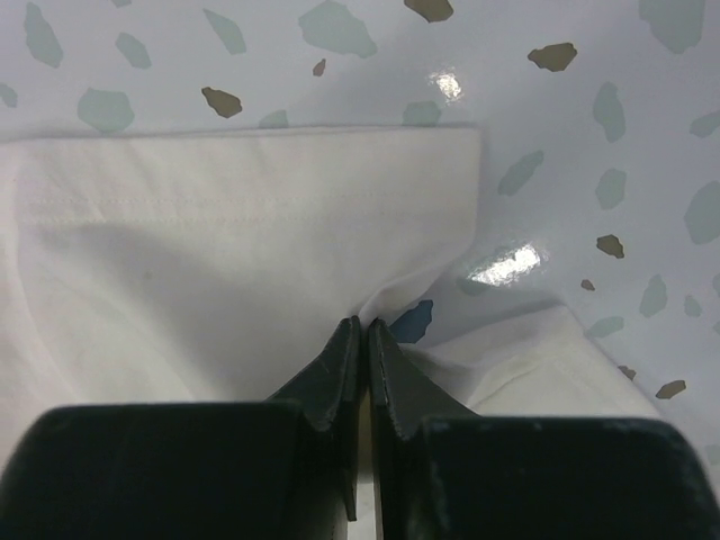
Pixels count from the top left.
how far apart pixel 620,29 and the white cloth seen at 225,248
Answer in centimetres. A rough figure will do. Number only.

13

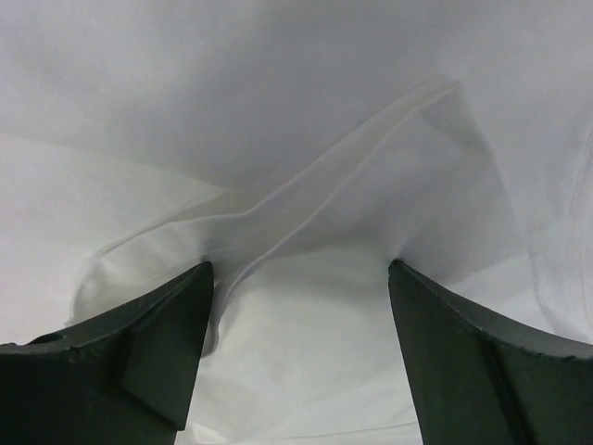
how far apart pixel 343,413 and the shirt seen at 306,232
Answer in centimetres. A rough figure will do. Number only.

15

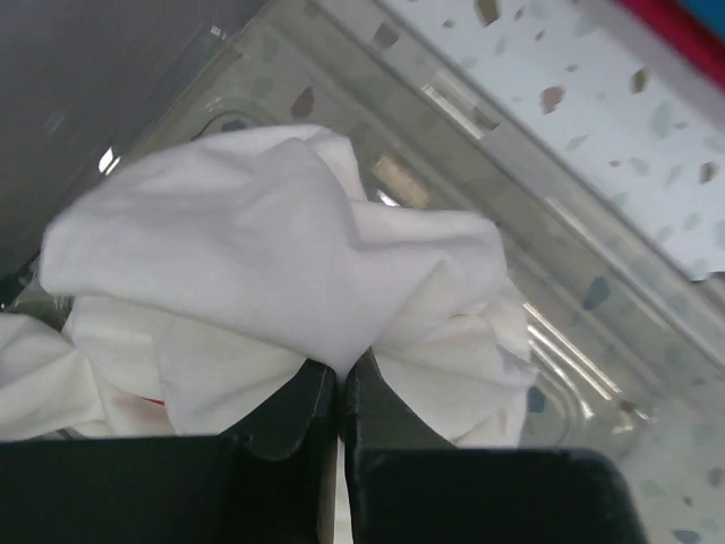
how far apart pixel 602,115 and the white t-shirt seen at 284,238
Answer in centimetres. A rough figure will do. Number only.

22

